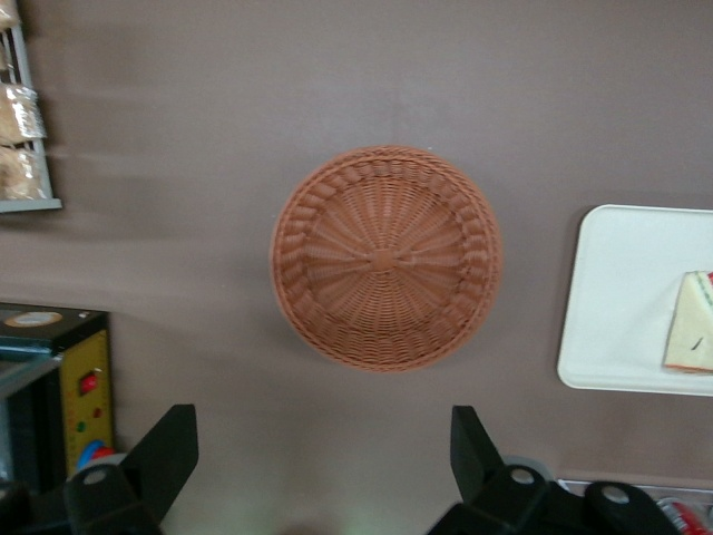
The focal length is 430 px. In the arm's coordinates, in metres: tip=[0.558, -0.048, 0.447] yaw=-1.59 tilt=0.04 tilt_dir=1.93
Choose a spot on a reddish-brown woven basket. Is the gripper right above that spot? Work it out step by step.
Reddish-brown woven basket: at (387, 259)
Spot straight below the gripper: (360, 253)
Error right in the picture: about 0.036 m
Error up in the picture: about -0.007 m
Picture right, in the arm's axes = (cos(yaw), sin(yaw)) = (cos(-1.59), sin(-1.59)) = (-0.019, -1.000)
Picture up, in the arm's axes = (-sin(yaw), cos(yaw)) = (1.000, -0.019)
Move = error right * picture right + error up * picture up = 0.036 * (-0.019, -1.000) + (-0.007) * (1.000, -0.019) = (-0.008, -0.036) m
Goal = tip + move = (0.558, -0.048) + (-0.008, -0.036) = (0.550, -0.084) m
Length of the move = sqrt((-0.008)^2 + (-0.036)^2) = 0.037 m
Lined up (within 0.02 m)? 0.037 >= 0.02, so no
